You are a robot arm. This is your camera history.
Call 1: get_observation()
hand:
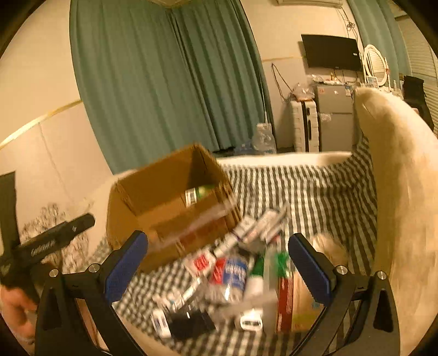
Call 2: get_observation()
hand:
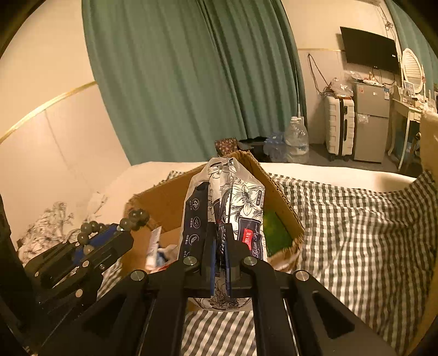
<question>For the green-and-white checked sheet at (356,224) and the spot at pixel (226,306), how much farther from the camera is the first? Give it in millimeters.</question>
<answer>159</answer>
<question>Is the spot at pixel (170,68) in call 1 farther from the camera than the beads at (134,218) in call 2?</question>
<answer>Yes.</answer>
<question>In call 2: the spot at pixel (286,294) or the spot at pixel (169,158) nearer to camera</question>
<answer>spot at pixel (286,294)</answer>
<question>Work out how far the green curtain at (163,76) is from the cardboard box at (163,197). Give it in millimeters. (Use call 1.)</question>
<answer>1537</answer>
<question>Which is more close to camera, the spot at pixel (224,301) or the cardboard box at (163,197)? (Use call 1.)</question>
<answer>spot at pixel (224,301)</answer>
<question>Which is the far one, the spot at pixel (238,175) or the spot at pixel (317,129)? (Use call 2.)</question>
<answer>spot at pixel (317,129)</answer>
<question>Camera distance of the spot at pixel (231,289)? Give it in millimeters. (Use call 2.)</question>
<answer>66</answer>
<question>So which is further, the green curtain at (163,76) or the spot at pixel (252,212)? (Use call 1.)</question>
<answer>green curtain at (163,76)</answer>
